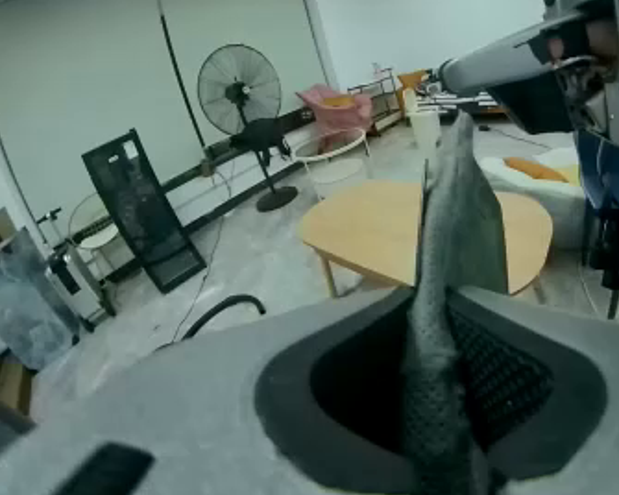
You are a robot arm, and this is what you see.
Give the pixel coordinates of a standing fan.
(235, 82)
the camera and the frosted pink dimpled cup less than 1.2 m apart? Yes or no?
I can't spot any frosted pink dimpled cup.
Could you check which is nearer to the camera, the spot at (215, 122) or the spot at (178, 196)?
the spot at (215, 122)
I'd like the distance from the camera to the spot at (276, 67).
approximately 3.02 m
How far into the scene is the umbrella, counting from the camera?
This photo doesn't show any umbrella.
